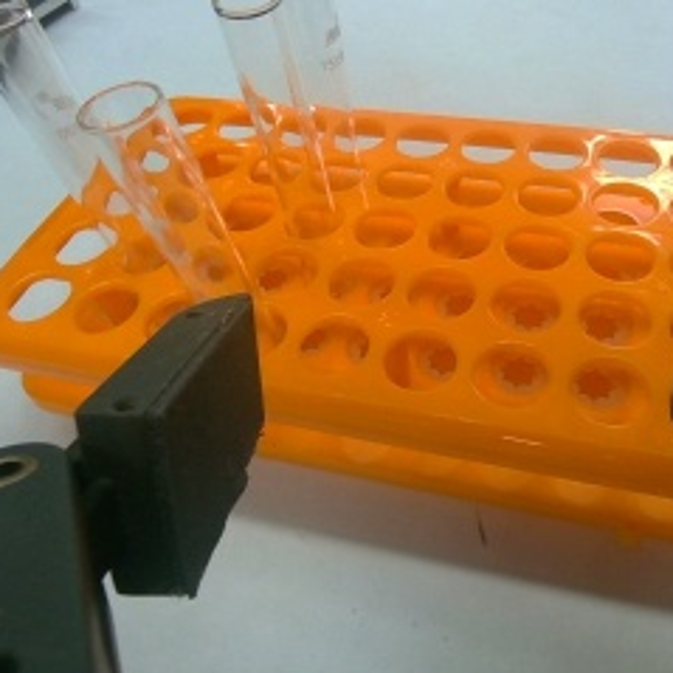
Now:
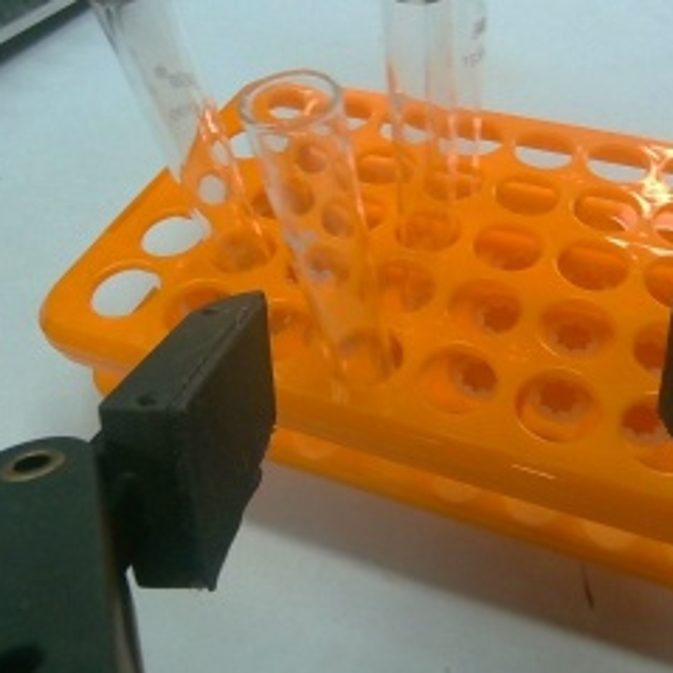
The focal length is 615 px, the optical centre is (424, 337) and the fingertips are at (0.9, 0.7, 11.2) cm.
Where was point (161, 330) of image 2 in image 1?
[82, 331]
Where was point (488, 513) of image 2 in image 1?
[396, 470]
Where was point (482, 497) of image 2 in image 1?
[399, 456]
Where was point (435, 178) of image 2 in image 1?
[316, 176]
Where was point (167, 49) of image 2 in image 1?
[46, 75]
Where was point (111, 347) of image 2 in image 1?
[28, 348]
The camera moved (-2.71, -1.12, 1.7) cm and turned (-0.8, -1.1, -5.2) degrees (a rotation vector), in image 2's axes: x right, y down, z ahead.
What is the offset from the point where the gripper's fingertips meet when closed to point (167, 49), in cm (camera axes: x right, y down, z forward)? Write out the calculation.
Same point in image 1: (46, 75)
Lens distortion: small
Without the rotation = (46, 75) rotated by (0.8, 1.1, 5.2) degrees = (85, 35)
Shift in x = 85 − 167 = -82 px
Pixels from centre = 85 − 424 = -339 px
Depth = (focal length × move right − pixels from centre × move ahead) ÷ shift = (615 × (-2.71) − (-339) × 1.7) ÷ (-82) = (-1666.65 − (-576.3)) ÷ (-82) = -1090.35 ÷ (-82) = 13.3 cm
Right of the camera = (x − centre x) × depth ÷ focal length = (167 − 424) × 13.3 ÷ 615 = -5.6 cm
Down from the camera = (y − centre y) × depth ÷ focal length = (49 − 337) × 13.3 ÷ 615 = -6.2 cm
Offset = (right, down, depth) − fingertips = (-5.6, -6.2, 13.3) − (0.9, 0.7, 11.2) = (-6.5, -6.9, 2.1) cm
Is that point where the fingertips would close? no
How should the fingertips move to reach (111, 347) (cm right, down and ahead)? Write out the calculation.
Same point in image 1: (28, 348)
Lens distortion: small
Without the rotation = (28, 348) rotated by (0.8, 1.1, 5.2) degrees = (45, 304)
Shift in x = 45 − 111 = -66 px
Pixels from centre = 45 − 424 = -379 px
Depth = (focal length × move right − pixels from centre × move ahead) ÷ shift = (615 × (-2.71) − (-379) × 1.7) ÷ (-66) = (-1666.65 − (-644.3)) ÷ (-66) = -1022.35 ÷ (-66) = 15.5 cm
Right of the camera = (x − centre x) × depth ÷ focal length = (111 − 424) × 15.5 ÷ 615 = -7.9 cm
Down from the camera = (y − centre y) × depth ÷ focal length = (347 − 337) × 15.5 ÷ 615 = 0.3 cm
Offset = (right, down, depth) − fingertips = (-7.9, 0.3, 15.5) − (0.9, 0.7, 11.2) = (-8.8, -0.4, 4.3) cm
Is that point where the fingertips would close? no
